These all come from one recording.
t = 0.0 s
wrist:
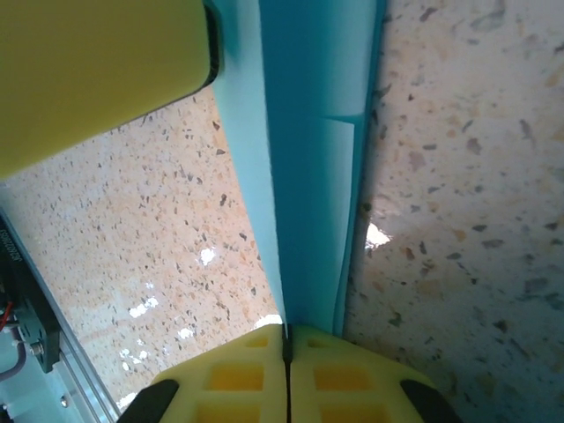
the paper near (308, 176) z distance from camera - 75 mm
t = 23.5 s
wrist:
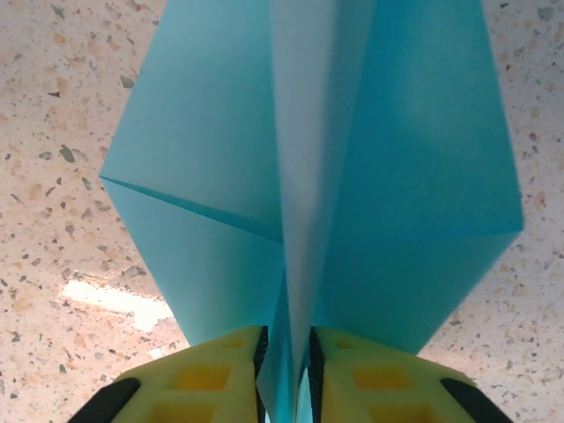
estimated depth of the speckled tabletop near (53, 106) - 93 mm
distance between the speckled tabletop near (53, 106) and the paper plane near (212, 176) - 47 mm
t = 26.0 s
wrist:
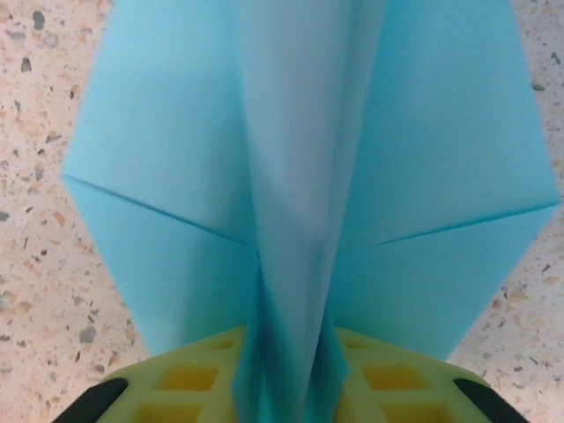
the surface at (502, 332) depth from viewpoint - 97 mm
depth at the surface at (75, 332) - 94 mm
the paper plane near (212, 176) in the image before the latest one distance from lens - 95 mm
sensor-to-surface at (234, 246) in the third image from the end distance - 106 mm
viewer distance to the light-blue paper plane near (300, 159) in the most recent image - 81 mm
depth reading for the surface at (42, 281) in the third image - 93 mm
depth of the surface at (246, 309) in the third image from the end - 109 mm
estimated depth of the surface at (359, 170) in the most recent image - 89 mm
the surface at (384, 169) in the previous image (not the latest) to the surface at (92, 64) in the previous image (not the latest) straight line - 85 mm
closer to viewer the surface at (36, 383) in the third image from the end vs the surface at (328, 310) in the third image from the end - the surface at (328, 310) in the third image from the end
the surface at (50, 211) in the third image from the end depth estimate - 221 mm
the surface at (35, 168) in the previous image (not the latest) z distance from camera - 96 mm
